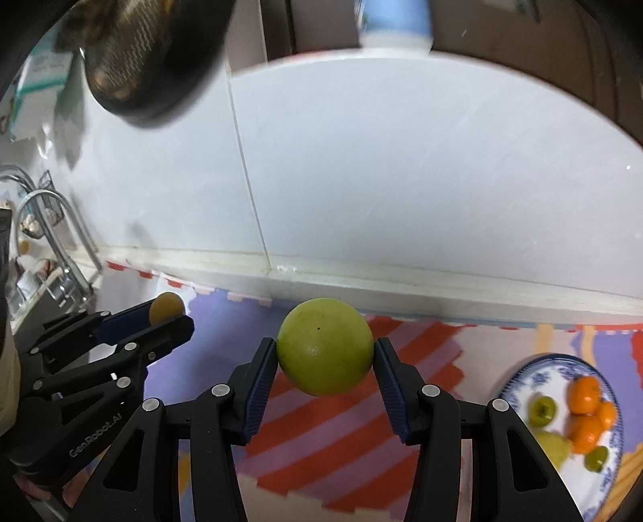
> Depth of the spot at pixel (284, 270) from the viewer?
26.1 cm.
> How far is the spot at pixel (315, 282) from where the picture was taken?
24.8 cm.
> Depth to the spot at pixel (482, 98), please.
11.0 cm.
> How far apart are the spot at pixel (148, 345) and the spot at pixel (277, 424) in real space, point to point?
12.8 cm.
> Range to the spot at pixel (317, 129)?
16.1 cm.
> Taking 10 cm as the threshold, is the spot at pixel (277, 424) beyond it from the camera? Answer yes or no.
Yes.
